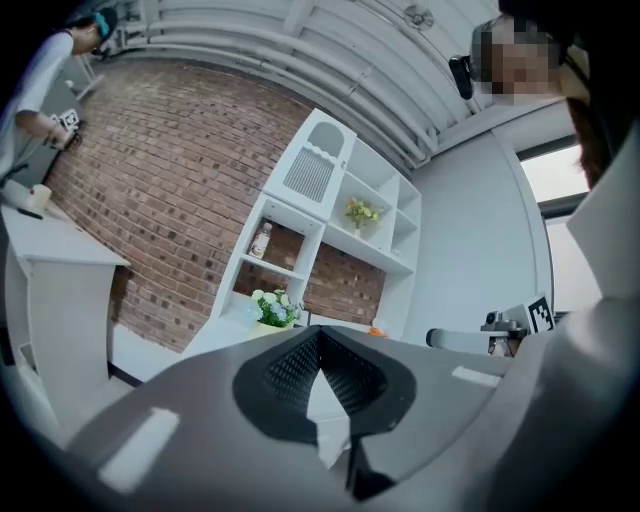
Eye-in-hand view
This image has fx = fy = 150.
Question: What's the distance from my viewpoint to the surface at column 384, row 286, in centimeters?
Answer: 106.9

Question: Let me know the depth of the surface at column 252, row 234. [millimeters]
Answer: 605

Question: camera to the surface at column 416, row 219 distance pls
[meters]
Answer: 1.009

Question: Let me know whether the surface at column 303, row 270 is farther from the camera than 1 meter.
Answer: Nope

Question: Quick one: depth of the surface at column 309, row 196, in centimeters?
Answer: 61.1

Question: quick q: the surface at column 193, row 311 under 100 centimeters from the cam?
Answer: Yep

